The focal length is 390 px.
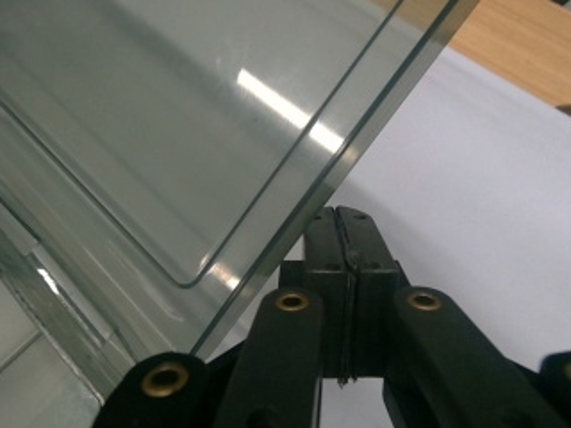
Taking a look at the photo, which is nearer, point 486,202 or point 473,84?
point 486,202

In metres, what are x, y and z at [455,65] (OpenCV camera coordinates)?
(0.080, -0.070, 0.178)

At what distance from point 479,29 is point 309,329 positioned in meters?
0.223

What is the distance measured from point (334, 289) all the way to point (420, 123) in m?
0.114

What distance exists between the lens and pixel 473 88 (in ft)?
0.562

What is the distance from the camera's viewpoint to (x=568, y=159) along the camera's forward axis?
0.155 meters

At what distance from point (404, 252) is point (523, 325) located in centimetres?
4.6

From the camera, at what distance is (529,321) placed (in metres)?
0.127

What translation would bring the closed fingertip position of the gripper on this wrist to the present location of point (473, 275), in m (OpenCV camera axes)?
(0.053, 0.015, 0.022)

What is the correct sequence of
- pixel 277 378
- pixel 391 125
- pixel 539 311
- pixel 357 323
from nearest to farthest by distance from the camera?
1. pixel 277 378
2. pixel 357 323
3. pixel 539 311
4. pixel 391 125

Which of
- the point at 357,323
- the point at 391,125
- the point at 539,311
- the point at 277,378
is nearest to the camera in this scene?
the point at 277,378

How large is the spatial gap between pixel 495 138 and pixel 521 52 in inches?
3.32

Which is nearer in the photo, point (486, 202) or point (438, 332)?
point (438, 332)

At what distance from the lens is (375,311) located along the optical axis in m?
0.075

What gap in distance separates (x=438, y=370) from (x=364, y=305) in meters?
0.023

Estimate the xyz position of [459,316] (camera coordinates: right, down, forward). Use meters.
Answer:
(0.029, 0.017, 0.063)

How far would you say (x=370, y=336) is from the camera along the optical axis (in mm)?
75

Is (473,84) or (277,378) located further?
(473,84)

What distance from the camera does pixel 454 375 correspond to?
0.051 metres

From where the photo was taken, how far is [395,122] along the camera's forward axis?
164mm

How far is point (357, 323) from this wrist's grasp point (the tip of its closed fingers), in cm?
4.0

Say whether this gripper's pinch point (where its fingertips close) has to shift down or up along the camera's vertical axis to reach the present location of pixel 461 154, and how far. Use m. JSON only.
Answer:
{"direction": "up", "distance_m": 0.031}

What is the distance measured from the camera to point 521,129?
16.1cm

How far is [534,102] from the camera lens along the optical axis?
6.55 inches

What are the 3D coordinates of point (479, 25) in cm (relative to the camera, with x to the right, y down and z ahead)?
(11.0, -10.7, 21.5)

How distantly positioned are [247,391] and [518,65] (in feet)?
0.740

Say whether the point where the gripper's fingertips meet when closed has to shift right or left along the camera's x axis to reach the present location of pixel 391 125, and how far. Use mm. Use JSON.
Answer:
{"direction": "right", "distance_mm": 32}
